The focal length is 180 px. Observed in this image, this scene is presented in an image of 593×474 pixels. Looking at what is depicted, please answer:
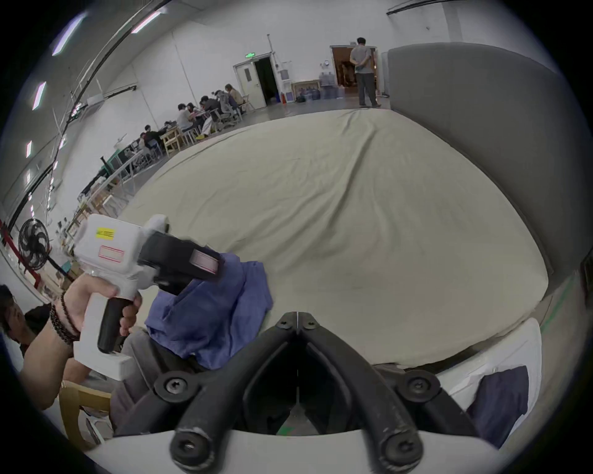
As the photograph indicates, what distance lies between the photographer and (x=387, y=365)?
17.3cm

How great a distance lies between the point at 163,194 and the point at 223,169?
367 millimetres

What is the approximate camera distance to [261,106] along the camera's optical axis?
5442 millimetres

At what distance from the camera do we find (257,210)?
0.427 meters

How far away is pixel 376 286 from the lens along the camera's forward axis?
0.810ft

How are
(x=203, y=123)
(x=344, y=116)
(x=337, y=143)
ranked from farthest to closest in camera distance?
(x=203, y=123) → (x=344, y=116) → (x=337, y=143)

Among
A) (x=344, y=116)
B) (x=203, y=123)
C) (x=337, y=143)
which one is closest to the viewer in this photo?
(x=337, y=143)

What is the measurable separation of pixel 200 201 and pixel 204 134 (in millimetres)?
4833

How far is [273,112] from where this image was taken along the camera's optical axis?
4276mm

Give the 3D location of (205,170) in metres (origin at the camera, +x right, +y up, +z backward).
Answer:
(-0.434, 0.321, -0.728)

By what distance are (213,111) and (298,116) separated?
398.6 cm

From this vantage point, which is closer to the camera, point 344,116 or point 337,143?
point 337,143

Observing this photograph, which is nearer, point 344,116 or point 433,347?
point 433,347

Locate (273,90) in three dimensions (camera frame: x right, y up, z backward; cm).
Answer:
(-89.6, 574.0, -524.2)

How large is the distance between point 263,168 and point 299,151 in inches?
6.14

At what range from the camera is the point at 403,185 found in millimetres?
384

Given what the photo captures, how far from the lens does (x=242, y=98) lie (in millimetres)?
4292

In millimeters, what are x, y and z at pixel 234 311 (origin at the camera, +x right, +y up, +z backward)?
(-100, -120, -257)

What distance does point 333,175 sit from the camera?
46.3 centimetres

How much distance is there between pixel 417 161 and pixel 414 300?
1.528ft

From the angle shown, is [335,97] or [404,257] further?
[335,97]

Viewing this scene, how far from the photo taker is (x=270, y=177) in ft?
1.729

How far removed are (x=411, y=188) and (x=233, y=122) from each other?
513.5cm
